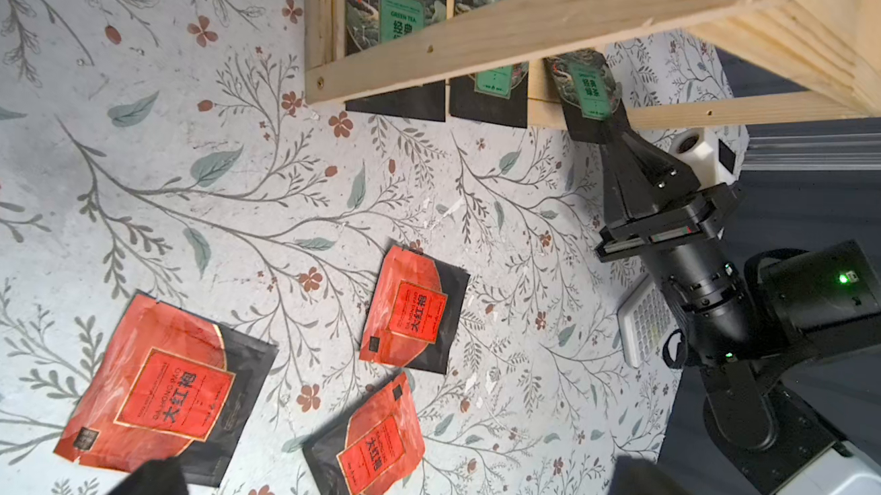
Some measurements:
If your eyes travel up the frame, which of the orange-red packet at pixel <413, 321> or the orange-red-fronted packet at pixel <171, 397> is the final one they meet?
A: the orange-red-fronted packet
B: the orange-red packet
Answer: B
Putting the orange-red packet at pixel <413, 321> into the spot the orange-red-fronted packet at pixel <171, 397> currently occupies means moving it which way in the image, right or left?
A: left
B: right
Answer: A
Compared with the orange-red packet at pixel <413, 321>, which side edge of the frame is the orange-red-fronted packet at pixel <171, 397> farther from, left or right?
A: left
B: right
Answer: B
